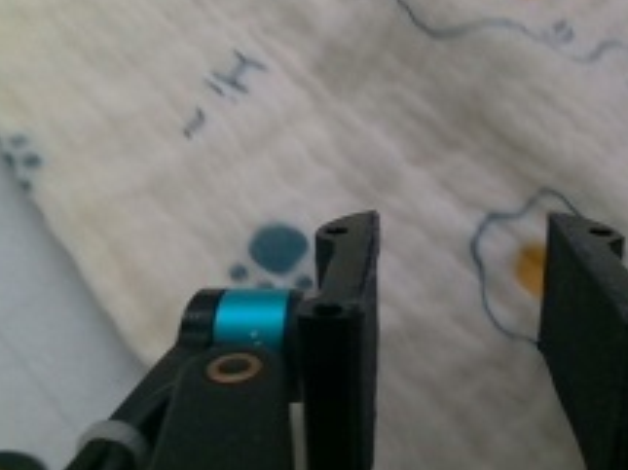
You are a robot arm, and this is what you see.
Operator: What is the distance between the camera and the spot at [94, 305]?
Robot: 12.1 cm.
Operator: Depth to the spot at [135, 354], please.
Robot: 11.6 cm.
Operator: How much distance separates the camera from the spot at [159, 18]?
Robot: 16.0 cm.
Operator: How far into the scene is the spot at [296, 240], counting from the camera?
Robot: 12.5 cm.
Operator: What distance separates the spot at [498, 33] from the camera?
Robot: 15.1 cm.
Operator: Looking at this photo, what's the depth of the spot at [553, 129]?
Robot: 13.5 cm.
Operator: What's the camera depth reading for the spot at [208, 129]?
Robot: 14.1 cm.
